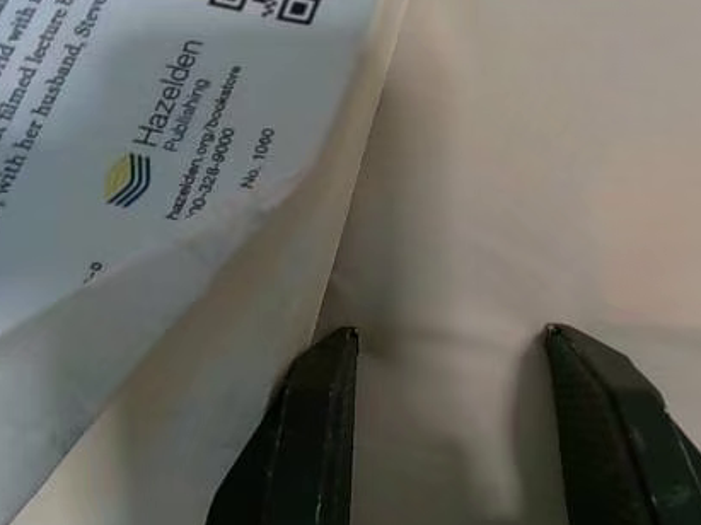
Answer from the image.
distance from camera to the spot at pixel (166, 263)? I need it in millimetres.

It's 77 mm away.

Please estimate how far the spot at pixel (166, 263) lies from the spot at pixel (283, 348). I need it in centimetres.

Roughly 2.3 cm.

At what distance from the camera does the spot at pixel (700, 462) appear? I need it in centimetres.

Estimated at 7.3 cm.

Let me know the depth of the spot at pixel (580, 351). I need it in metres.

I'd estimate 0.090 m.

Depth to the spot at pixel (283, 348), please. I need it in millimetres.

Estimated at 94 mm.

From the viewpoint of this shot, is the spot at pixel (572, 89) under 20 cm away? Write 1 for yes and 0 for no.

1

